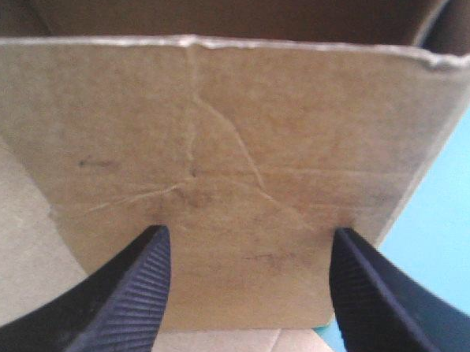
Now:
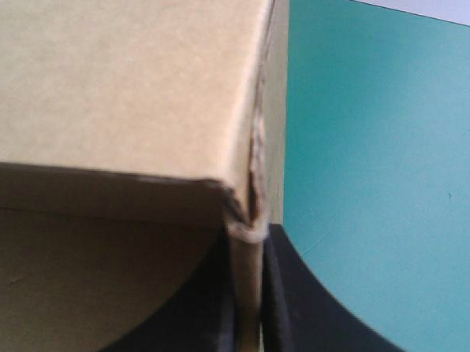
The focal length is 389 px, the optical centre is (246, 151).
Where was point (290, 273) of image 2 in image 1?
on the gripper
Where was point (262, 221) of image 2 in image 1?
moved
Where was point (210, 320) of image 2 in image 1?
on the gripper
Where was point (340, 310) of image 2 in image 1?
on the gripper
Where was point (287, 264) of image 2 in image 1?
on the gripper
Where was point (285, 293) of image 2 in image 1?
on the gripper
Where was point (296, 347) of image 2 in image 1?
on the gripper
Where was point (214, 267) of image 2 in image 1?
on the gripper
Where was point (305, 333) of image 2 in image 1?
on the gripper
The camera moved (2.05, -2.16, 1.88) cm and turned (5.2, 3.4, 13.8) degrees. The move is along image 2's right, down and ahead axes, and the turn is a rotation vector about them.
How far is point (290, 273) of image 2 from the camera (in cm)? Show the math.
Same point in image 1: it moves with the camera, so can't triangulate
Depth by eye ≈ 9.0 cm
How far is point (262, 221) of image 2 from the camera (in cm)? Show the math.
Same point in image 1: it moved, so can't triangulate
Depth by eye ≈ 8.8 cm
